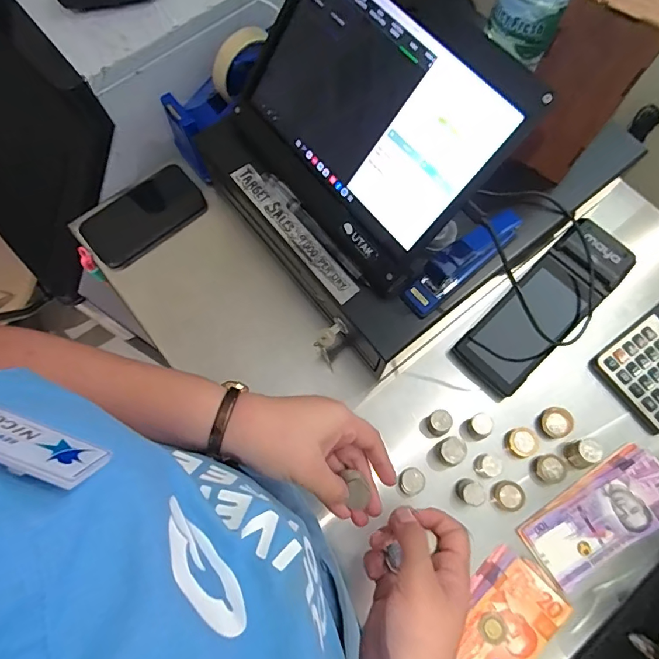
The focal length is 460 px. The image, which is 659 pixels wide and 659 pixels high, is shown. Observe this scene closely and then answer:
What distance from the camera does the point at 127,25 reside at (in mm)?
517

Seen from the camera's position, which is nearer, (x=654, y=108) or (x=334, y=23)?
(x=334, y=23)

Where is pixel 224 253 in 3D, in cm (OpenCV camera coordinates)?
(-13.4, -9.7, 58.3)

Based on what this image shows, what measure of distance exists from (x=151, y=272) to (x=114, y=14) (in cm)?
28.9

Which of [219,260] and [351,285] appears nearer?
[351,285]

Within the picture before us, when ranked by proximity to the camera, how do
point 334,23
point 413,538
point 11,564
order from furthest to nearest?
point 334,23 > point 413,538 > point 11,564

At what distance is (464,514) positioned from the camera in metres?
0.488

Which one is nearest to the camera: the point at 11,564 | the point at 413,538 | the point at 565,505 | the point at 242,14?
the point at 11,564

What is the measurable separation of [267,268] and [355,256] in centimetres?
17.1

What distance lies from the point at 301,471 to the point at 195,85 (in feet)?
1.652

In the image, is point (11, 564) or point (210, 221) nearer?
point (11, 564)

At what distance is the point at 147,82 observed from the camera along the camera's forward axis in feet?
1.749

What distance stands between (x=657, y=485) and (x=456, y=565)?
300 mm

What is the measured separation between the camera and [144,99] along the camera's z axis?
0.546 m

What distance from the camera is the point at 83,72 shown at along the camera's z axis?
485 mm

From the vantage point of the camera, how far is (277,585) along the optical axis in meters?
0.233

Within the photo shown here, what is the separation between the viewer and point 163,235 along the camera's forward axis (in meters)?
0.584

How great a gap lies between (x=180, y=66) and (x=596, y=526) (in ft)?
2.248

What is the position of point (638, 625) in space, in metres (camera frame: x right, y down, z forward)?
(0.293, 0.281, 0.434)

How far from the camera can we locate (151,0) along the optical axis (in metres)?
0.519

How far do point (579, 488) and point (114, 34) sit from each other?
0.701 meters

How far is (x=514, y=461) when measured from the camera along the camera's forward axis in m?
0.498

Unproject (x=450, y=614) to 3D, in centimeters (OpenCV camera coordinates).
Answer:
(7.8, 18.3, 29.3)
